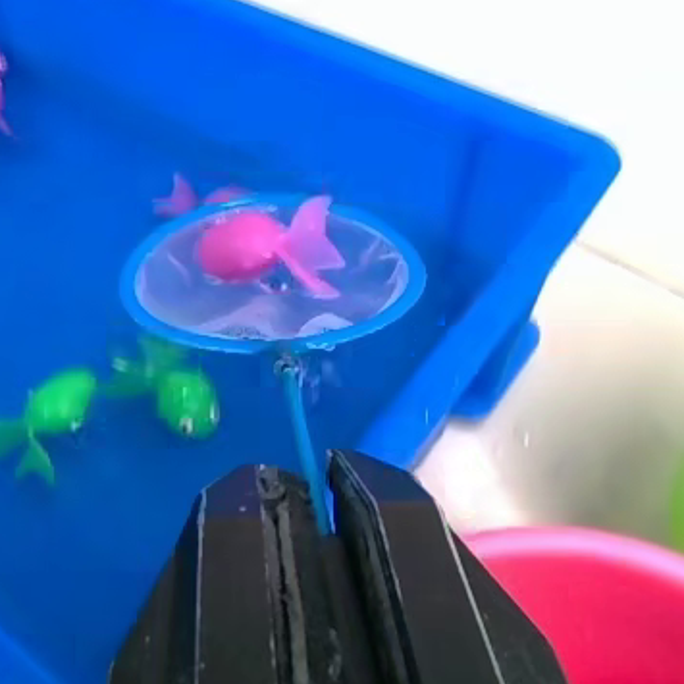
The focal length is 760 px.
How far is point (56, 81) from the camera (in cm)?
30.9
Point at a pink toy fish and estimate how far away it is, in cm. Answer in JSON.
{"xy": [241, 249], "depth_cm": 20.0}
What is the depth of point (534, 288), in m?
0.19
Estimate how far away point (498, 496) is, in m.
0.23
